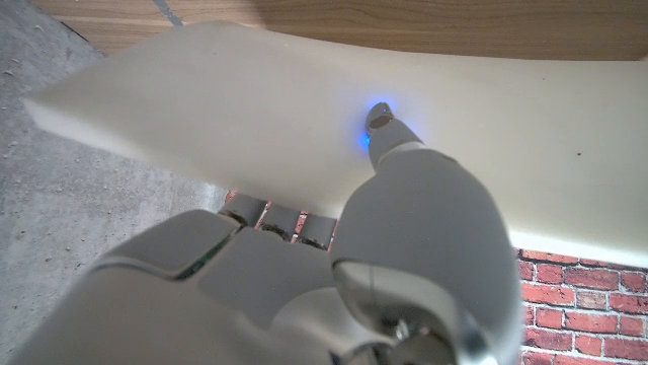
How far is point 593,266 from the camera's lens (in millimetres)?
783

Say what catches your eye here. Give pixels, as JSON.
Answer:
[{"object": "foam", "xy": [252, 112]}]

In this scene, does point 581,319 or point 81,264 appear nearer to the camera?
point 81,264

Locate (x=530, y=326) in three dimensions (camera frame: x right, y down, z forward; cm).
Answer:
(69.6, 43.5, 77.8)

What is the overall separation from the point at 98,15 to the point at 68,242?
0.385 m

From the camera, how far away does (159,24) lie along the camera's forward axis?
37.6 cm

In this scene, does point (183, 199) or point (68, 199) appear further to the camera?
point (183, 199)

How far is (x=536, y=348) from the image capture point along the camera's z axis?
2.541 ft

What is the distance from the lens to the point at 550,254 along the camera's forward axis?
79.2cm

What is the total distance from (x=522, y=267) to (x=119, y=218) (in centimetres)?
122.1

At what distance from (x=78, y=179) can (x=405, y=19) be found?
0.652 meters

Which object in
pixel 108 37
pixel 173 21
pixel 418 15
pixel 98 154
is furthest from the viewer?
pixel 98 154

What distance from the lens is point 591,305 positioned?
774 mm

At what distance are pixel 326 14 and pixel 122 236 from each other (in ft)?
2.096

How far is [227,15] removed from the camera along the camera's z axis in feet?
1.141

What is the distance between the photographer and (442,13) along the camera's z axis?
0.315 meters

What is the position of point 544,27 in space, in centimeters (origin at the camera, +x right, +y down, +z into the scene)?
(30.9, -21.5, 32.3)

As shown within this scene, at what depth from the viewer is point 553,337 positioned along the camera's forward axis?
774 millimetres
